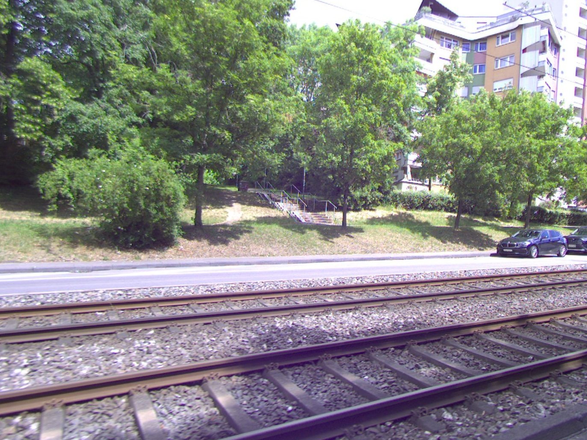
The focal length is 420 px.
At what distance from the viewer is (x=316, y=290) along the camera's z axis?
29.2 feet

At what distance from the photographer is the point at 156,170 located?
565 inches

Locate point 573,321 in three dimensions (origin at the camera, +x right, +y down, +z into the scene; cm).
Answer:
(458, 160, 660)

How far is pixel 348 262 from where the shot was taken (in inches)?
590

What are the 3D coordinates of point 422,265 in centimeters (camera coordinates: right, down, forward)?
(433, 146, 1378)

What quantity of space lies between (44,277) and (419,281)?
8.91 meters

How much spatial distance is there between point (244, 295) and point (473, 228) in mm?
22378

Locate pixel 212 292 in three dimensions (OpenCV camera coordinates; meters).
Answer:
(-1.49, 1.30, 7.92)

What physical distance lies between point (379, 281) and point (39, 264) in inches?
375

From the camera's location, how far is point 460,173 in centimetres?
2357

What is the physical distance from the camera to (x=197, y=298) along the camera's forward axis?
7767 mm

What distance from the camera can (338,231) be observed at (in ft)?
69.0

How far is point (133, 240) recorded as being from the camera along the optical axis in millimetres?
15585

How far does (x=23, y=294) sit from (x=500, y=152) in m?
26.2

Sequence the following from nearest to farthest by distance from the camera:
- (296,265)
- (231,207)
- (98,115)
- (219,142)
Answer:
1. (296,265)
2. (219,142)
3. (98,115)
4. (231,207)

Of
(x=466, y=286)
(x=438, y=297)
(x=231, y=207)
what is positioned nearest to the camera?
(x=438, y=297)

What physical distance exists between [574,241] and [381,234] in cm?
1163

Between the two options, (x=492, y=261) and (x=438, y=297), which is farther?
(x=492, y=261)

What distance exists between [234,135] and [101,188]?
204 inches

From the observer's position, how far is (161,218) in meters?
15.4

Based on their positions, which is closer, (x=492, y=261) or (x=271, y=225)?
(x=492, y=261)

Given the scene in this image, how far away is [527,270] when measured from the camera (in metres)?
12.5
